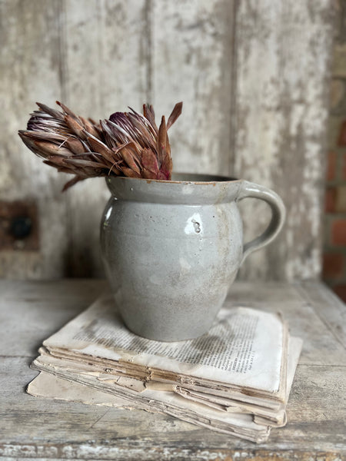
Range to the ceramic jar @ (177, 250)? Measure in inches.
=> The camera is 23.7 inches from the ceramic jar @ (177, 250).
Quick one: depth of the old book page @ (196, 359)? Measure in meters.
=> The depth is 0.596 meters.
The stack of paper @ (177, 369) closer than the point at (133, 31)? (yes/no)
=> Yes.
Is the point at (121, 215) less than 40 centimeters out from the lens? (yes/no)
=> No.
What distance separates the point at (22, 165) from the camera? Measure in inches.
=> 34.7 inches.
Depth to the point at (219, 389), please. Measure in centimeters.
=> About 55.2 centimeters from the camera.
